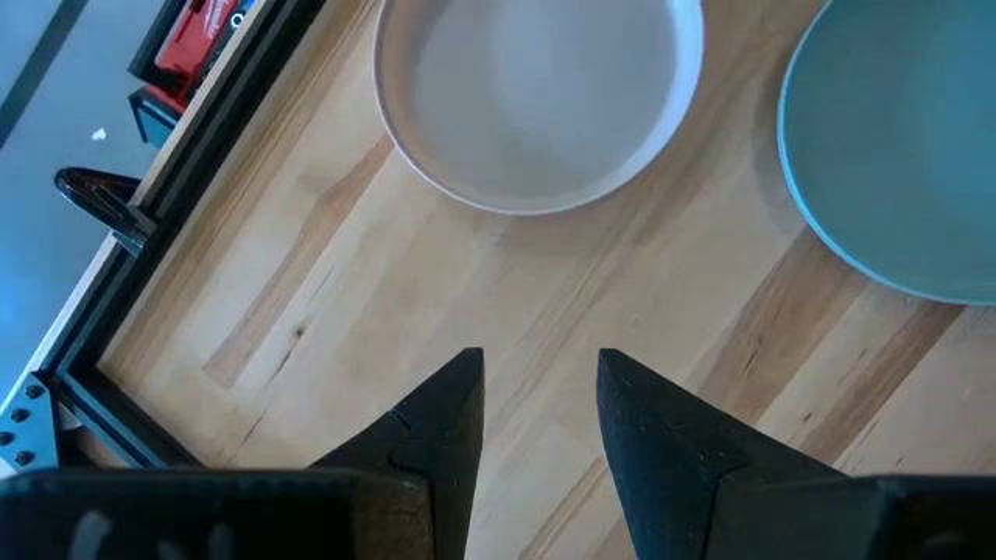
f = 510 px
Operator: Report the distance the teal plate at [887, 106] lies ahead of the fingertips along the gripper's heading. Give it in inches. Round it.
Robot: Roughly 7 inches ahead of the tips.
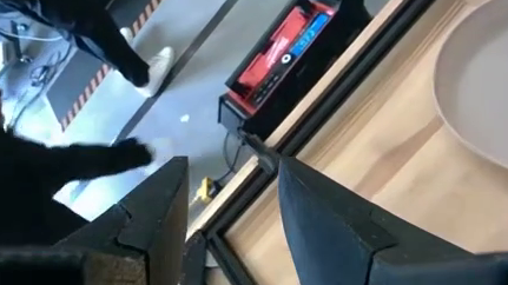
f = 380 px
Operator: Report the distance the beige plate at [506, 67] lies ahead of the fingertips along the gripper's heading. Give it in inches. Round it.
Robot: Roughly 10 inches ahead of the tips.
